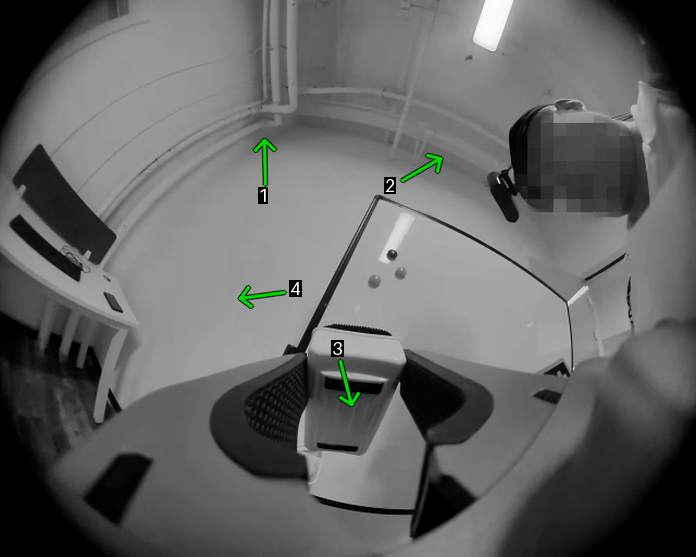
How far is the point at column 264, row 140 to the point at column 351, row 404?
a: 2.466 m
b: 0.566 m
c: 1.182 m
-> a: 2.466 m
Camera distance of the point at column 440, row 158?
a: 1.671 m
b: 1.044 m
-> a: 1.671 m
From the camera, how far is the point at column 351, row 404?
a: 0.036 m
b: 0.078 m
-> b: 0.078 m
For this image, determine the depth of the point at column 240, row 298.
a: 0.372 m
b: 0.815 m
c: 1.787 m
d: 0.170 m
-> a: 0.372 m
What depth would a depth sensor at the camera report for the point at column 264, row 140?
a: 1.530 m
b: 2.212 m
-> a: 1.530 m
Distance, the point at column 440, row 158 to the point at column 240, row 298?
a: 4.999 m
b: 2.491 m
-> b: 2.491 m
